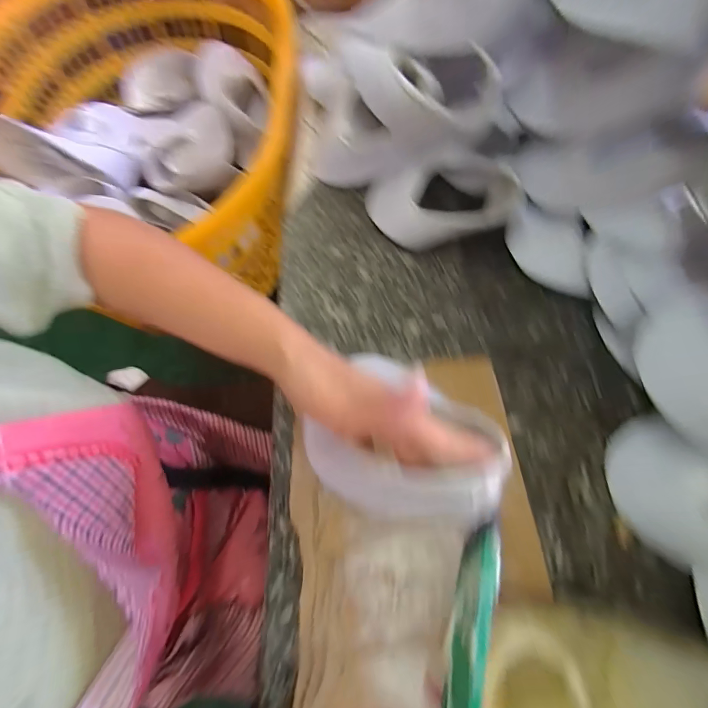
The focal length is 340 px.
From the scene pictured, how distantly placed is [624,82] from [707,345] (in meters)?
0.225

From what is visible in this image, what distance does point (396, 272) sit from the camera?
1.276 feet

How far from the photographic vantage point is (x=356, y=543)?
0.285 metres

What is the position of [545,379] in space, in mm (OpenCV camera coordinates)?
(193, 26, 343)

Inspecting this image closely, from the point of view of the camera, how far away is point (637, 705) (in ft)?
0.651

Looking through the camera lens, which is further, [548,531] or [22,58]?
[22,58]

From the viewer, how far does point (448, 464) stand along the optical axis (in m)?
0.185

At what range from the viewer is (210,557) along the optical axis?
37.1cm

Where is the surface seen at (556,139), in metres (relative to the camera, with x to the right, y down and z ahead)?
(0.201, -0.213, 0.339)

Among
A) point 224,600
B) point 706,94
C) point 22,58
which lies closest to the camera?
point 706,94

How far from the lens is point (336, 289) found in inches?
14.97

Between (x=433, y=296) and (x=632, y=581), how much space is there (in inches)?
12.26

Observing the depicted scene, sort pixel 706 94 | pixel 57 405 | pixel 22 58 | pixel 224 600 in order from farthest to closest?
pixel 22 58
pixel 224 600
pixel 706 94
pixel 57 405

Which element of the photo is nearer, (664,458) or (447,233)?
(664,458)

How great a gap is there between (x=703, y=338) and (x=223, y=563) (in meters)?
0.500

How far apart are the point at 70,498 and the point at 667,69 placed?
0.512 metres

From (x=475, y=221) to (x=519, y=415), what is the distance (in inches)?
8.18

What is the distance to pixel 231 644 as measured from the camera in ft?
1.148

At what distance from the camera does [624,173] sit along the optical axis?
314 millimetres

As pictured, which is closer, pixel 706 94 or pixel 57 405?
pixel 57 405

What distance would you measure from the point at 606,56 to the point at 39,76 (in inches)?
33.13

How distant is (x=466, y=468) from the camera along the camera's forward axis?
0.184 m

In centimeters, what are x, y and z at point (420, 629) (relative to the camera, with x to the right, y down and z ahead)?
(5.1, 21.2, 26.2)
